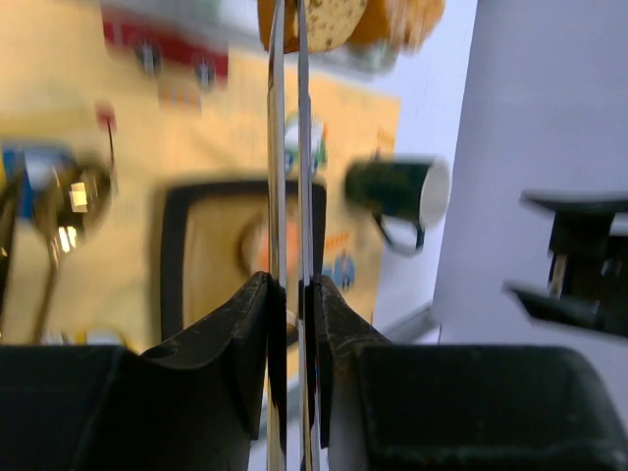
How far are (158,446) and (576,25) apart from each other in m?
0.875

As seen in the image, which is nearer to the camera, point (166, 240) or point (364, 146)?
point (166, 240)

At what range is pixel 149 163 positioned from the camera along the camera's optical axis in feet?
0.960

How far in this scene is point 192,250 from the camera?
12.92 inches

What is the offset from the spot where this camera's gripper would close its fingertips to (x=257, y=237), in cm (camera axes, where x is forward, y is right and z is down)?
(23.7, -4.4, -1.8)

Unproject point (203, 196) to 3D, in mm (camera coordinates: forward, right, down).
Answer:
(315, -84, -35)

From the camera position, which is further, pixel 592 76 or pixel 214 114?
pixel 592 76

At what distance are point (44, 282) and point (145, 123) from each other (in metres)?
0.131

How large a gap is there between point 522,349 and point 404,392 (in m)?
0.012

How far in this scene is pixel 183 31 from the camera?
290 mm

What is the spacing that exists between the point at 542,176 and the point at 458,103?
0.686 ft

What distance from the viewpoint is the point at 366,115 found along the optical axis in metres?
0.495

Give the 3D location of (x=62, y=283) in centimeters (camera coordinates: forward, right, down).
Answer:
(26.4, -16.9, 3.0)

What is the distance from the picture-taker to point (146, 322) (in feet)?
1.047

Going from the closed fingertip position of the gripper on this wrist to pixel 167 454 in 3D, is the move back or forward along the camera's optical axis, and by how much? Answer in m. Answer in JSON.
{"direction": "back", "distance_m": 0.111}

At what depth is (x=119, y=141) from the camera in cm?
27.2

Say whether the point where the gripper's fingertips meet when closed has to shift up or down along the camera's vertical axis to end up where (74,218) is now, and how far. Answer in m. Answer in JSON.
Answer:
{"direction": "up", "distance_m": 0.030}

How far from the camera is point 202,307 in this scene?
353mm

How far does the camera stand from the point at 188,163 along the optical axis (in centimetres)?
31.8

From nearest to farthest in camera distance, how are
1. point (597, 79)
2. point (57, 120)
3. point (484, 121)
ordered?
point (57, 120)
point (597, 79)
point (484, 121)

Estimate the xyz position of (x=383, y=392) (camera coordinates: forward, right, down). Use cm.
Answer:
(3.2, 0.6, 1.3)

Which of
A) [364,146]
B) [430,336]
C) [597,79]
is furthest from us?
[430,336]

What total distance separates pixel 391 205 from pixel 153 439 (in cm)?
43.5

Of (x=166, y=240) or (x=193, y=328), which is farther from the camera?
(x=166, y=240)

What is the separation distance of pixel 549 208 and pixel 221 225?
304mm

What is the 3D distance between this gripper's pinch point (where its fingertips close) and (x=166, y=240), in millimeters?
174

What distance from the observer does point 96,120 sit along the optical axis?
25.8cm
